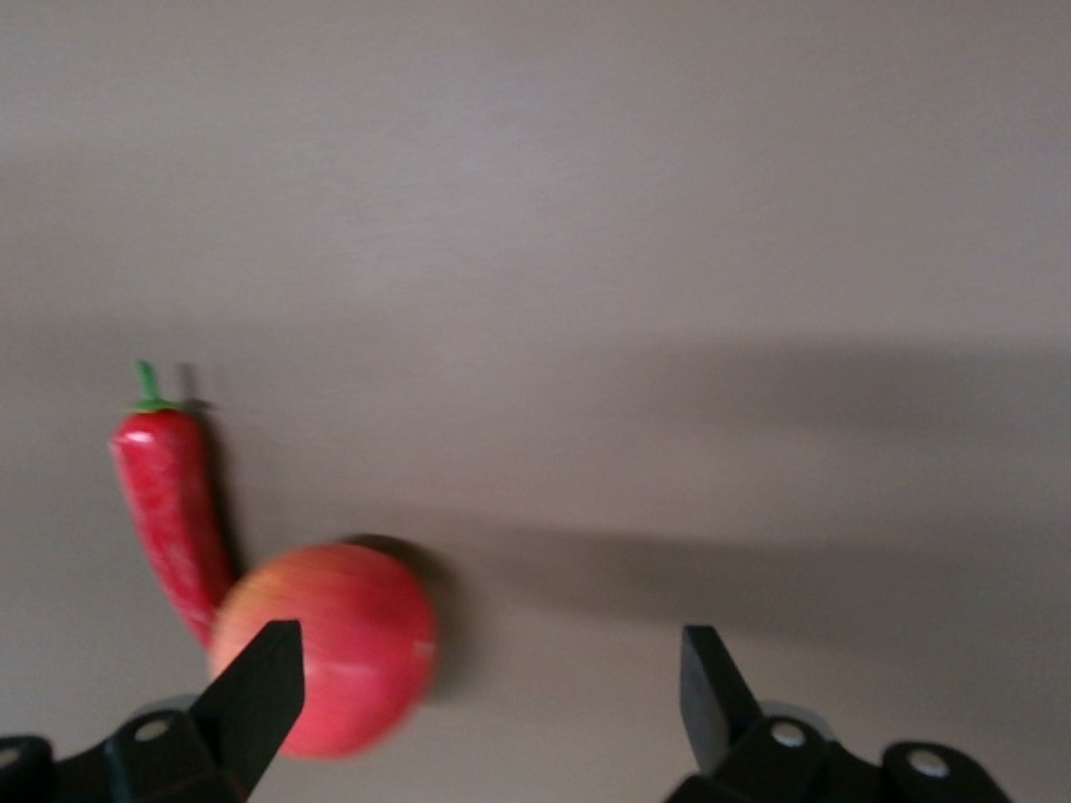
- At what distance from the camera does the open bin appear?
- Can't see any open bin.
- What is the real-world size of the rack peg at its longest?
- Not in view.
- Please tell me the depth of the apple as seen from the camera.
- 0.216 m.
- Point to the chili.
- (169, 504)
